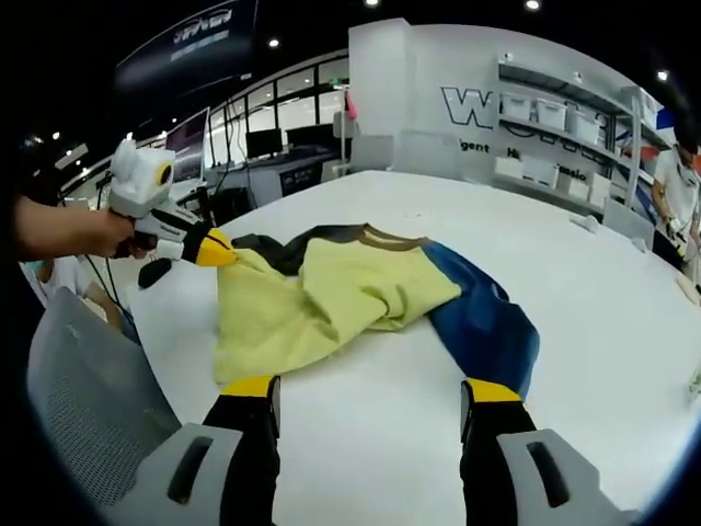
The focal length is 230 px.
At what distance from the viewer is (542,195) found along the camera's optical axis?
1810mm

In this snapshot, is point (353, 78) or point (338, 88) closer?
point (353, 78)

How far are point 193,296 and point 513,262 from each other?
565mm

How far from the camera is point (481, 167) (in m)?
2.17

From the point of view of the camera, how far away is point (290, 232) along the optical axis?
1.609ft

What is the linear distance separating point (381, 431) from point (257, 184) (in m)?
2.50

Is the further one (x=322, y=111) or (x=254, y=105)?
(x=254, y=105)

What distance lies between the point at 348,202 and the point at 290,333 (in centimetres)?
51.2

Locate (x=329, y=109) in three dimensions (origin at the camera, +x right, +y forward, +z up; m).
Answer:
(-0.567, 3.045, 2.694)

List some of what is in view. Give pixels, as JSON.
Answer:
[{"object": "white round worktop", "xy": [613, 329]}]

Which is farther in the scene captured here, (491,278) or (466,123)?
(466,123)

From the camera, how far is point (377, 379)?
7.89 inches

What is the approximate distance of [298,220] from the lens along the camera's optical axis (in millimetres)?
547

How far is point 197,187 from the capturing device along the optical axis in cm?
50.7

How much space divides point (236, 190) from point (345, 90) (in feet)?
5.62

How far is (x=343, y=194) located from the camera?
0.74 m

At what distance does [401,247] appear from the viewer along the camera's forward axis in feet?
1.29

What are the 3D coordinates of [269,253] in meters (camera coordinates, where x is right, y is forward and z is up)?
(-0.163, 0.378, 0.036)
